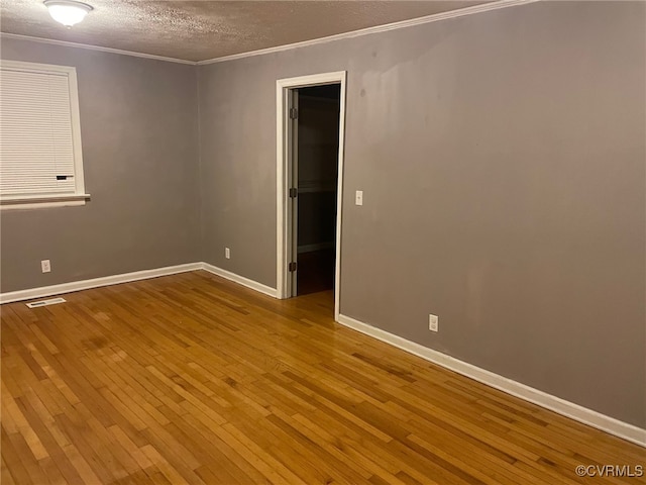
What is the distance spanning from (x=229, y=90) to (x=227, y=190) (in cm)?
104

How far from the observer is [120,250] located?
5.14 m

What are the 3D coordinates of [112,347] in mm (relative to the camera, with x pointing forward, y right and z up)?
(3637, -1574, -781)

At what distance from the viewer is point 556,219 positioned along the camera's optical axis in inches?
107

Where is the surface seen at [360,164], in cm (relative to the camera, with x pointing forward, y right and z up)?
(380, 30, 61)

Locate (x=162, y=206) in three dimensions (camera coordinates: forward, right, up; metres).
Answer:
(5.38, -1.78, 0.40)

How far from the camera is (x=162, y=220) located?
5.40 metres

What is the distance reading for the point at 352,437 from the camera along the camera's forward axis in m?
2.58

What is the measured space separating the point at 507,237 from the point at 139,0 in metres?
2.65

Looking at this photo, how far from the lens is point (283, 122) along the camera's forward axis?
4.48 meters

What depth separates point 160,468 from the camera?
230 centimetres

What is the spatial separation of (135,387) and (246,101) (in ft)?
9.74

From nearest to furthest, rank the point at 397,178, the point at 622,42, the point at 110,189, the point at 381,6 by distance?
1. the point at 622,42
2. the point at 381,6
3. the point at 397,178
4. the point at 110,189

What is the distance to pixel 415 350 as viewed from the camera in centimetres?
361

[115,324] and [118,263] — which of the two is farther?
[118,263]

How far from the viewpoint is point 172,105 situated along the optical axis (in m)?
5.29

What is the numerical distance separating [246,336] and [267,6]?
239 centimetres

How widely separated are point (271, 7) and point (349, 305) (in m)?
2.33

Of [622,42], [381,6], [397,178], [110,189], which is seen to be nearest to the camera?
[622,42]

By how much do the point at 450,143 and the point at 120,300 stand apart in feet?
11.0

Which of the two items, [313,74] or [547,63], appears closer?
[547,63]

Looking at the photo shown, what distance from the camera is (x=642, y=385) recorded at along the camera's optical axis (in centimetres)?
252

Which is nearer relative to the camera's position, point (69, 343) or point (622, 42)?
point (622, 42)
